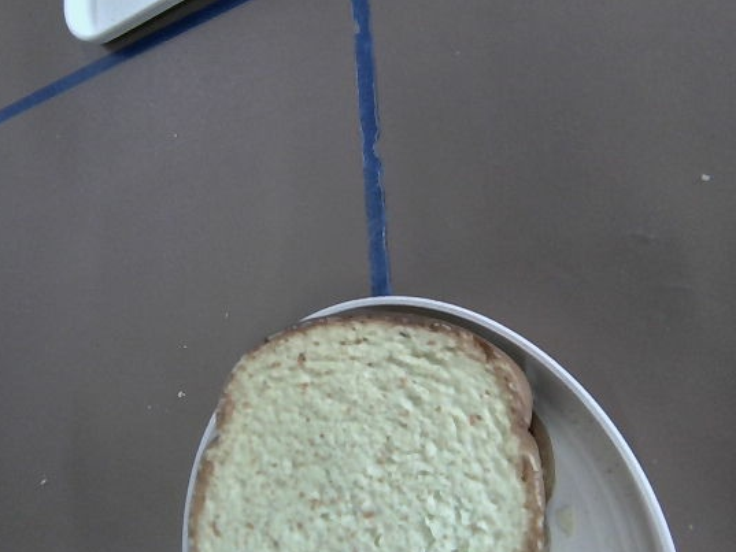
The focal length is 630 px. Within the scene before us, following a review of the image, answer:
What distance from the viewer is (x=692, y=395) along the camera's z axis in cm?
21.0

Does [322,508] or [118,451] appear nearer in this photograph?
[322,508]

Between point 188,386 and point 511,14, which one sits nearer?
point 511,14

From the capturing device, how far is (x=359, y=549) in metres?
0.204

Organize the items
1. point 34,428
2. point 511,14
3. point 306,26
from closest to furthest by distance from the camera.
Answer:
1. point 511,14
2. point 306,26
3. point 34,428

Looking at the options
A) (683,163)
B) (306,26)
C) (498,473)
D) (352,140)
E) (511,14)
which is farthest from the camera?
(306,26)

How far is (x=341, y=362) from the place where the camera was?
21.4 centimetres

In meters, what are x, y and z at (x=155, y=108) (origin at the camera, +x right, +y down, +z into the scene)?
(-0.120, -0.095, 0.363)

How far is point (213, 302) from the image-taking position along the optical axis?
0.326 meters

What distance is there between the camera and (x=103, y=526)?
1.155 feet

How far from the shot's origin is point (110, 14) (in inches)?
15.19

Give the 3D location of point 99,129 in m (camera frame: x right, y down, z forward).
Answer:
(-0.162, -0.088, 0.388)

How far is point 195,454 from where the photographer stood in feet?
1.057

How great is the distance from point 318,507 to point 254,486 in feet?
0.086

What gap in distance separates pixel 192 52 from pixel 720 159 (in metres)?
0.270

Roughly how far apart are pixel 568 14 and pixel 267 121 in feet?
0.491

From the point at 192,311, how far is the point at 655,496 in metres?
0.232

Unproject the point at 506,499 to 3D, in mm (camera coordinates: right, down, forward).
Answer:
(42, 69, 193)

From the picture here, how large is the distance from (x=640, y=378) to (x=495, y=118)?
0.116 m

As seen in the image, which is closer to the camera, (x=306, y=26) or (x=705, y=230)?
(x=705, y=230)

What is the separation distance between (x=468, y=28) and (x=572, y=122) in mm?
64

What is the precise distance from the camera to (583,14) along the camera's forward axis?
24.2 cm

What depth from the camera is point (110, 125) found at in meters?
0.383
